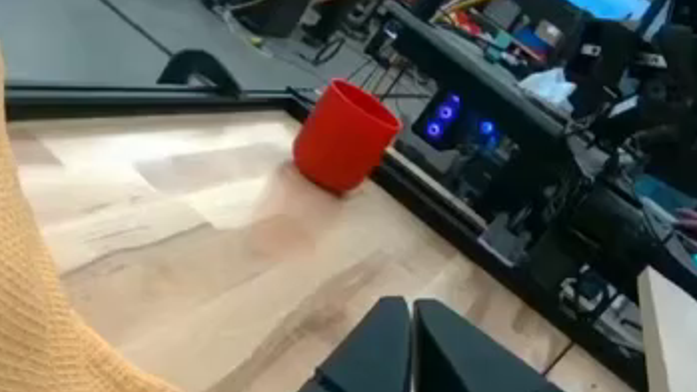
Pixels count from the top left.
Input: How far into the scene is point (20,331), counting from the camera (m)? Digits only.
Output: 0.180
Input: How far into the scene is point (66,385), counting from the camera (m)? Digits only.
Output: 0.214
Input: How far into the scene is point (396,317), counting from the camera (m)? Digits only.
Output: 0.095
